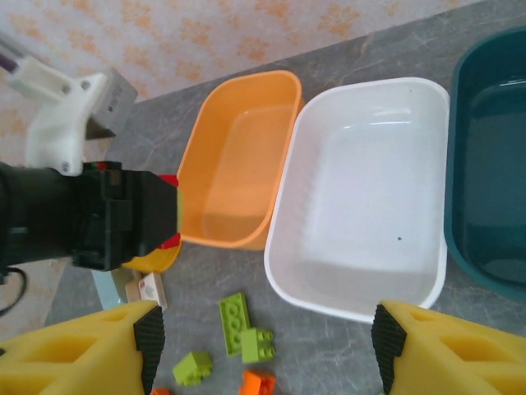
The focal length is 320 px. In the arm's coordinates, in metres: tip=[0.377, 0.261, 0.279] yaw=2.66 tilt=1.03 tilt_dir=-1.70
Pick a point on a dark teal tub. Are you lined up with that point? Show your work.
Dark teal tub: pixel (493, 140)
Spot straight below the gripper: (405, 348)
Error right in the image: about 0.121 m
Error up in the image: about 0.189 m
Image right, in the arm's axes = (cos(yaw), sin(yaw)) = (cos(2.66), sin(2.66)) = (-0.886, 0.463)
Image up, in the arm's axes = (-sin(yaw), cos(yaw)) = (-0.463, -0.886)
Move = error right * image right + error up * image up = 0.121 * (-0.886, 0.463) + 0.189 * (-0.463, -0.886) = (-0.195, -0.111) m
New position = tip + move = (0.377, 0.261) + (-0.195, -0.111) = (0.182, 0.150) m
Length of the move = sqrt((-0.195)^2 + (-0.111)^2) = 0.224 m
Lined up (within 0.02 m)? 0.224 >= 0.02, so no
